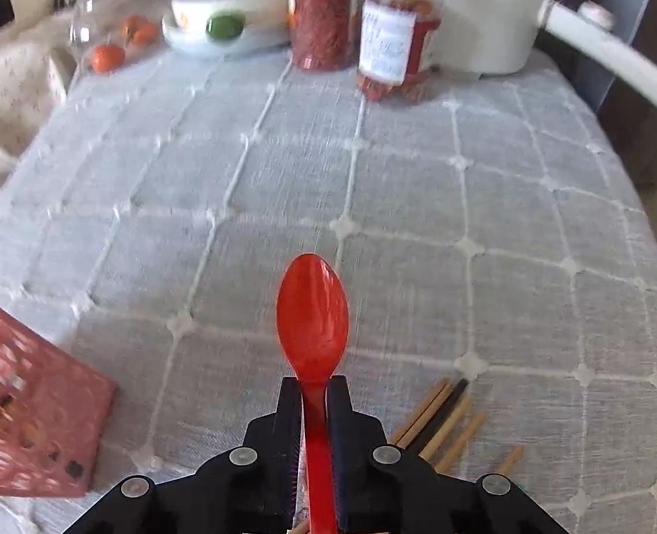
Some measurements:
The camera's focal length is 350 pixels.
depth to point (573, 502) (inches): 4.5
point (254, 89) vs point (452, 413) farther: point (254, 89)
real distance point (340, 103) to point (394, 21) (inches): 3.2
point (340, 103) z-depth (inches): 10.2
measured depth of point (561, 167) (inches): 9.1
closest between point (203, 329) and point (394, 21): point (203, 329)
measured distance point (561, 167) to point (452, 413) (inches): 8.5
